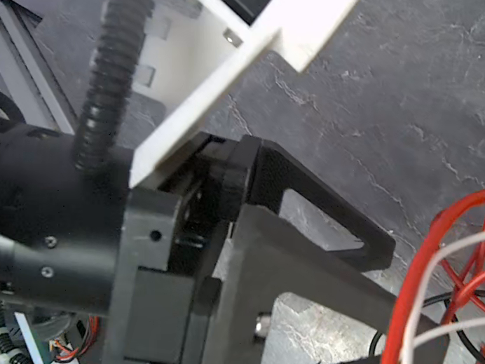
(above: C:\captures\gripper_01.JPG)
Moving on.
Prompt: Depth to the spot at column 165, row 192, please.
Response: Roughly 14 centimeters.

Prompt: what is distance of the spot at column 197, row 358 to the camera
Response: Looks like 13 centimeters.

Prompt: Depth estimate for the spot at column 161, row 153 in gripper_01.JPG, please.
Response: Looks like 14 centimeters.

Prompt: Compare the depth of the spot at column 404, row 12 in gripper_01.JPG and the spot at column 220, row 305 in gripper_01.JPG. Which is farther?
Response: My answer is the spot at column 404, row 12 in gripper_01.JPG.

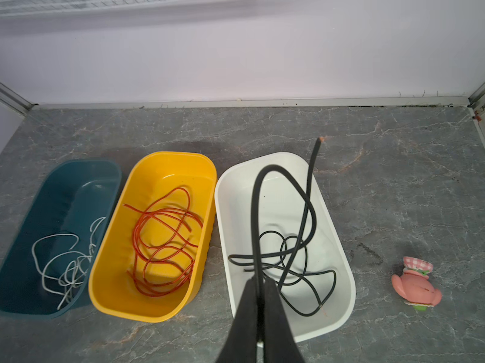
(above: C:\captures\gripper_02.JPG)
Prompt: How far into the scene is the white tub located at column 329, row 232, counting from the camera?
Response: That's 29 centimeters.

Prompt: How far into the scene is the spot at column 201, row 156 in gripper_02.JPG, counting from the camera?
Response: I'd estimate 37 centimeters.

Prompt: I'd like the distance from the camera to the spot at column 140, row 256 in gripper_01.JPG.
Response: Depth: 14 centimeters.

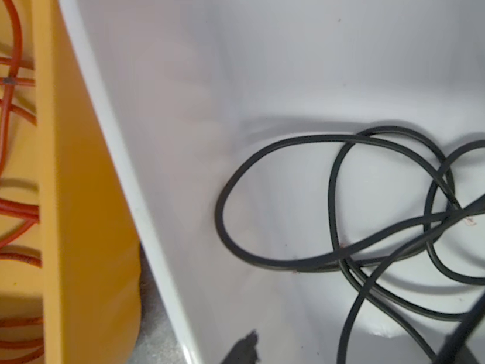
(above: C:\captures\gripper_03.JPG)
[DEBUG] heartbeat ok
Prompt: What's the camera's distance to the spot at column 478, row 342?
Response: The camera is 16 centimeters from the spot at column 478, row 342.

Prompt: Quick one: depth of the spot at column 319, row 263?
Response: It's about 18 centimeters away.

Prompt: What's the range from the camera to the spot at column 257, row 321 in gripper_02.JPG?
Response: 7 centimeters or so.

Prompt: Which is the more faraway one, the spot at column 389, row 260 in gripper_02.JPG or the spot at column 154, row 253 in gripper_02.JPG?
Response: The spot at column 154, row 253 in gripper_02.JPG is more distant.

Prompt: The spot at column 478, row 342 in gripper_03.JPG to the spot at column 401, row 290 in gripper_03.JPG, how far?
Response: ~4 centimeters

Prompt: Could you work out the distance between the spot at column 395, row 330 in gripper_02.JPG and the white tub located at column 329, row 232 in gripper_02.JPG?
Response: The distance is about 16 centimeters.

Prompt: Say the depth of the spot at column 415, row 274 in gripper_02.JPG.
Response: About 27 centimeters from the camera.

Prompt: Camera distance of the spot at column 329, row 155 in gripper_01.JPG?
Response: Somewhere near 32 centimeters.

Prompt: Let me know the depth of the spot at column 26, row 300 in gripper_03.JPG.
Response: Looks like 24 centimeters.

